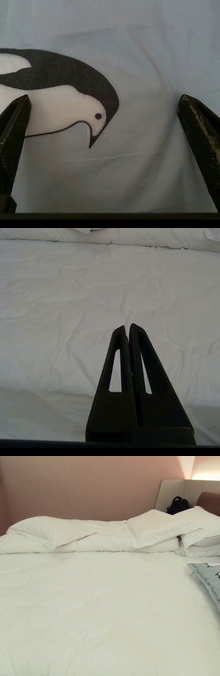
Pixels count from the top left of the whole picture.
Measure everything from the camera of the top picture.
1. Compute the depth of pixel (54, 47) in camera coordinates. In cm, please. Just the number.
19.7
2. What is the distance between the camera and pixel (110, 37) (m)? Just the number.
0.201
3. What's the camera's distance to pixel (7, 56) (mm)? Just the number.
189
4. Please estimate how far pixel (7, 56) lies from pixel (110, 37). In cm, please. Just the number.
10.5
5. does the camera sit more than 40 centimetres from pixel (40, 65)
Nope
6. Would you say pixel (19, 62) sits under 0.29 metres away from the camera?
Yep
